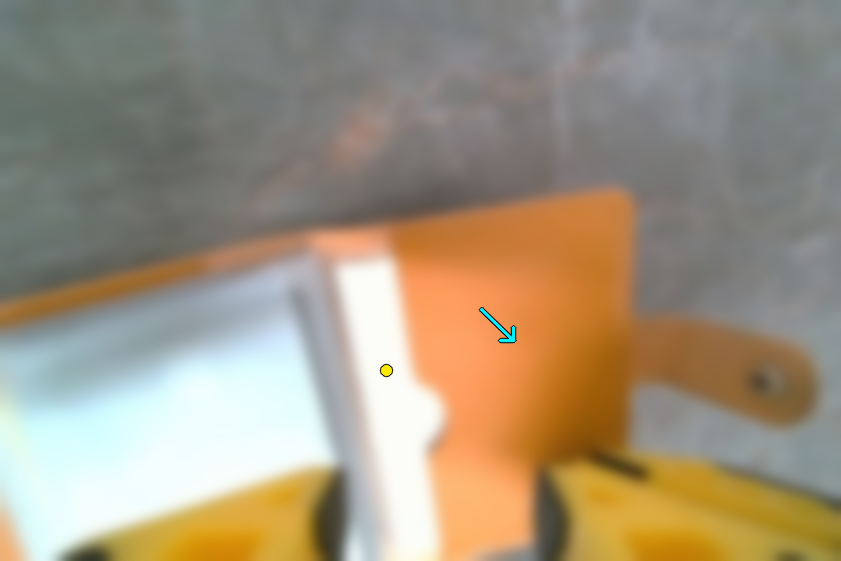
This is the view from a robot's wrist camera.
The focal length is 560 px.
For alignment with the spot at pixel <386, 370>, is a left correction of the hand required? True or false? true
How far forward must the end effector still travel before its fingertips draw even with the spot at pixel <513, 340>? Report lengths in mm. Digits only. 54
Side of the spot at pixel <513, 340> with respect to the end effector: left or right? right
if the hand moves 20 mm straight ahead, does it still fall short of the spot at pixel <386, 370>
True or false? true
